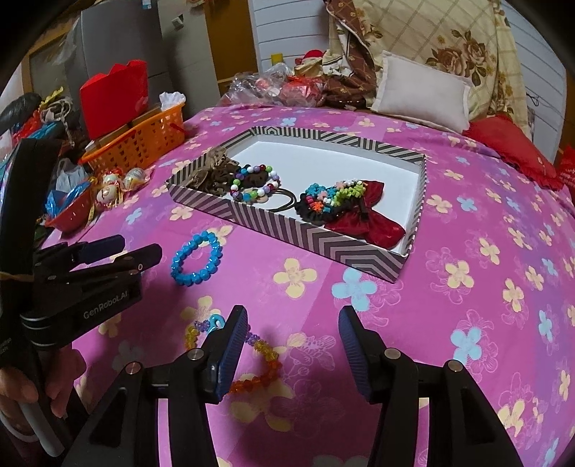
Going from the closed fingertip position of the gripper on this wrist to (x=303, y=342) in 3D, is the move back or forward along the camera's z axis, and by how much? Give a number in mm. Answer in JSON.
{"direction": "forward", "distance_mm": 27}

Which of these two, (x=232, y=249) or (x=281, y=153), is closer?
(x=232, y=249)

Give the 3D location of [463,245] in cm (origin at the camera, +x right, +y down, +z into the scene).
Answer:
(20.1, -1.2, 19.7)

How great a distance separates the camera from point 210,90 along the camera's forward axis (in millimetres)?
1155

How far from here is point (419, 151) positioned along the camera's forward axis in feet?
1.188

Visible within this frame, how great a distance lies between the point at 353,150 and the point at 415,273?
9.46 inches

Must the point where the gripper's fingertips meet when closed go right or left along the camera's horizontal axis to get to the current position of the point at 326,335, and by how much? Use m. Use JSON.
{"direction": "right", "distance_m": 0.027}

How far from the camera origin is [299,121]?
50.9 cm

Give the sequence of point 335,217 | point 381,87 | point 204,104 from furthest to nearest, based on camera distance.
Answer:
point 204,104, point 381,87, point 335,217

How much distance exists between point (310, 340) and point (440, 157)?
443mm

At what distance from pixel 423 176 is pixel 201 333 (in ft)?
0.995

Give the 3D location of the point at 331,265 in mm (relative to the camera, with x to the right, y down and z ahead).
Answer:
(39, 9, 200)

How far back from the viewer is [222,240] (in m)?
0.237

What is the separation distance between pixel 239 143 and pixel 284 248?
0.278 m

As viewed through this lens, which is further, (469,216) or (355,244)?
(469,216)

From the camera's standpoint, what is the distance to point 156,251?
0.554ft

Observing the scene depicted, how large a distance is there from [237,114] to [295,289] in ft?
2.321

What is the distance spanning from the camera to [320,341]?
0.155 m

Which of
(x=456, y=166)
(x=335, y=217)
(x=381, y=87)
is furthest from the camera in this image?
(x=381, y=87)

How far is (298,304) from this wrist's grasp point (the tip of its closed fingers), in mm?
50

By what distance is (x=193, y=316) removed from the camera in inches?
7.02

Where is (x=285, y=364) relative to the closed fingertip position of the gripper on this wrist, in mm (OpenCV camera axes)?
(-4, 42, 17)

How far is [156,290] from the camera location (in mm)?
200

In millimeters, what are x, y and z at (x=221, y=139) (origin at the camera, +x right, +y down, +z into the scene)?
(-169, -287, 481)

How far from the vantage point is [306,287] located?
18.8cm

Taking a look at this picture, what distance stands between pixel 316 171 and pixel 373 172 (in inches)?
3.43

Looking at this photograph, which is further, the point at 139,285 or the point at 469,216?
the point at 469,216
